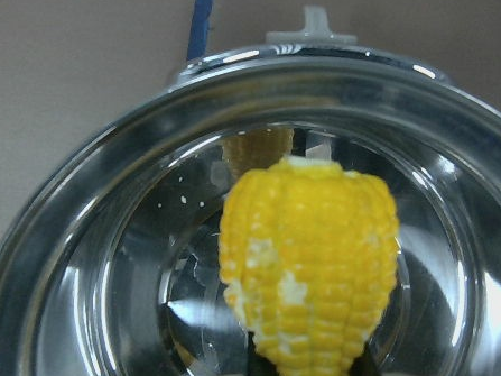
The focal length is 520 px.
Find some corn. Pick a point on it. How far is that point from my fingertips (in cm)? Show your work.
Where the fingertips would meet: at (303, 353), depth ≈ 16.0 cm
Corn: at (308, 227), depth ≈ 12.7 cm
Ahead = object depth - fingertip depth = 12.7 - 16.0 = -3.3 cm
Right of the fingertips ≈ -0.1 cm
Down from the fingertips ≈ -4.3 cm
Total distance = √(ahead² + right² + down²) = √((-3.3)² + (-0.1)² + (-4.3)²) = 5.4 cm
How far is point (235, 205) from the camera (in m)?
0.137
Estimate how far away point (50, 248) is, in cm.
18.0
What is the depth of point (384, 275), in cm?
13.3
